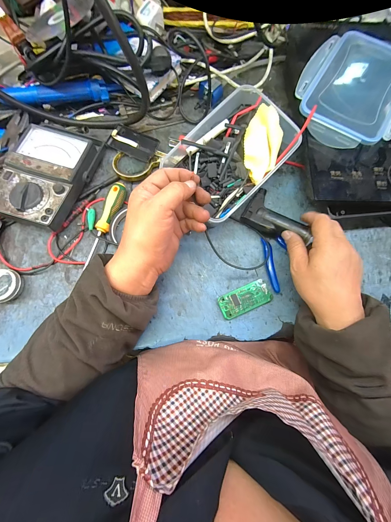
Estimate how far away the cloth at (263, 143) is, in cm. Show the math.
Endpoints: (271, 105), (252, 183)
True size ~ 12.5 cm
Size in pixels = sqrt((271 - 252)**2 + (183 - 105)**2) = 80 px
Focal length ~ 230 px
Distance = focal length * true size / size in pixels = 230 * 12.5 / 80 = 35.9 cm
